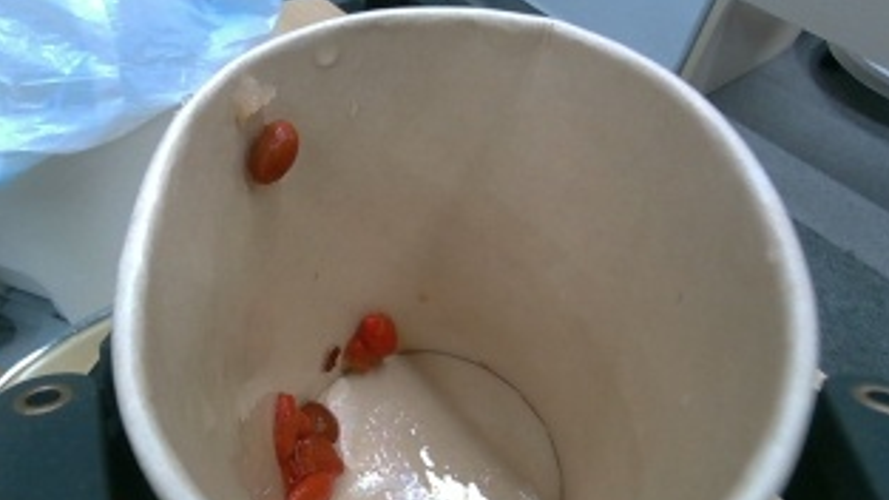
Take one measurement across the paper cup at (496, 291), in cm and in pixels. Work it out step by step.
Real size ≈ 7.8 cm
Edges: (120, 291), (810, 291)
Size in the image = 810 - 120 = 690 px
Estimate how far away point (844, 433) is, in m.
0.06
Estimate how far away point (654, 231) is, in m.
0.09
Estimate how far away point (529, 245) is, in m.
0.13
